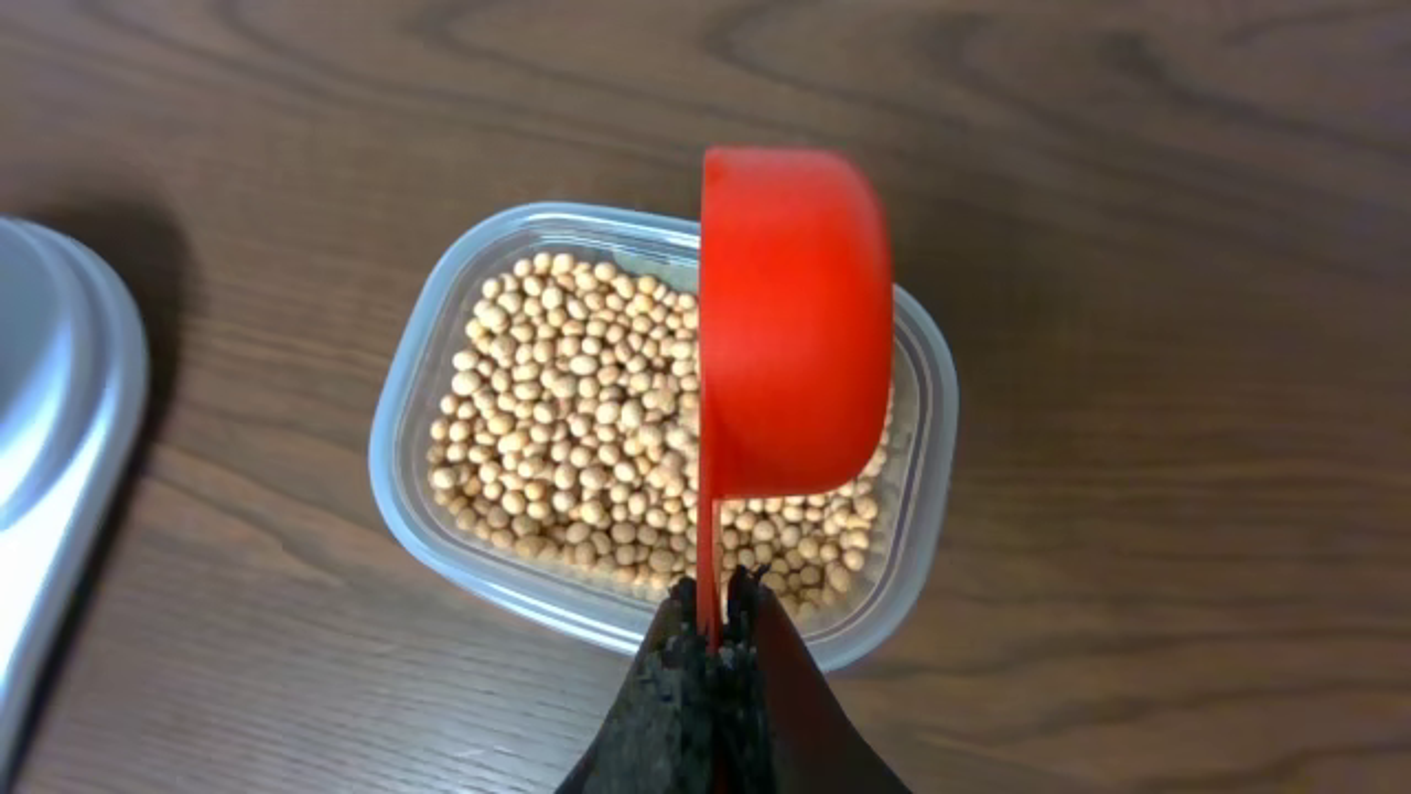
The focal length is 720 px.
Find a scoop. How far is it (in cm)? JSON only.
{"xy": [796, 256], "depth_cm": 10.0}
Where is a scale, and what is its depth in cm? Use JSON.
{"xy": [71, 327], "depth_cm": 26.3}
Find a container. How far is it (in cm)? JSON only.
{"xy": [569, 603], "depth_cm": 18.9}
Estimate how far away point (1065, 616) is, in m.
0.244
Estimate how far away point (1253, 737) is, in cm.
23.0
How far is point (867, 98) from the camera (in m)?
0.297
